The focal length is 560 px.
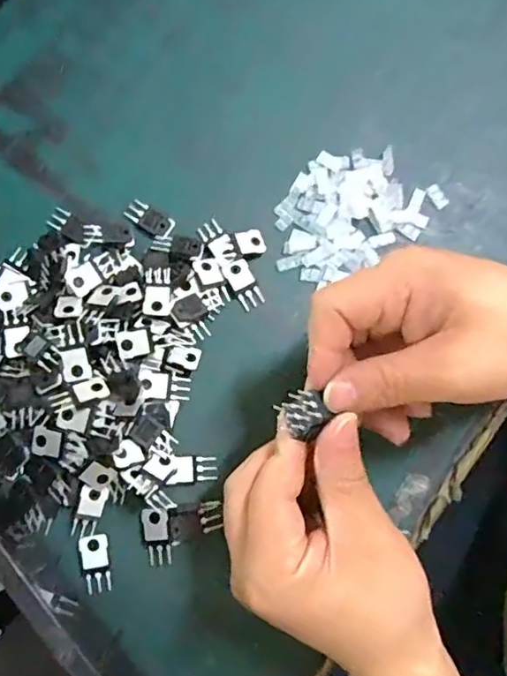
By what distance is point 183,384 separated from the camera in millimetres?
324

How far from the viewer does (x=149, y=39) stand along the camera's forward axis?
0.39 metres

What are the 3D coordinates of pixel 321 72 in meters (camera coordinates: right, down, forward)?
(0.044, -0.182, 0.413)

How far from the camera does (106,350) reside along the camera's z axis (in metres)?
0.32

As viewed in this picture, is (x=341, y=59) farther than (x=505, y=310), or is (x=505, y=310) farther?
(x=341, y=59)

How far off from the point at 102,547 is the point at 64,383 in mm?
94

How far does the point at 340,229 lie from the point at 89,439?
0.649 feet

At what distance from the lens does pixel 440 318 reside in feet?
0.82

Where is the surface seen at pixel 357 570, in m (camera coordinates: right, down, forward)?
(0.042, 0.101, 0.243)

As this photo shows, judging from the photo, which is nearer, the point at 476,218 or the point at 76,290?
the point at 76,290

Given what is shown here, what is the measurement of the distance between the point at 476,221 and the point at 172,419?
0.746 ft

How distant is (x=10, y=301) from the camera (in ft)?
1.04

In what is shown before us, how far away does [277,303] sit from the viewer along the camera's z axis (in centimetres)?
35.0

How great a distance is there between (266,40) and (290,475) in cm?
30.5

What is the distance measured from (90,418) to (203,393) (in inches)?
2.76

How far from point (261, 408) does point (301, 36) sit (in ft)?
0.87

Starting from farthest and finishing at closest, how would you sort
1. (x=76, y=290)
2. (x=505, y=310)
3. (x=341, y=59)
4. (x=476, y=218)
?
(x=341, y=59)
(x=476, y=218)
(x=76, y=290)
(x=505, y=310)

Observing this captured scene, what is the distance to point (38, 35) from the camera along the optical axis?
14.91 inches

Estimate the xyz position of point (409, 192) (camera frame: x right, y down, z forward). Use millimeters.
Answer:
(94, -89, 377)

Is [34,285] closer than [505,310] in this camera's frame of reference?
No

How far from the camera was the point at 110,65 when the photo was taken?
1.274 feet

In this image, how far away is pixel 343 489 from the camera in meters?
0.25

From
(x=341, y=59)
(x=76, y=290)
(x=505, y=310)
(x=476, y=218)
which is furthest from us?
(x=341, y=59)
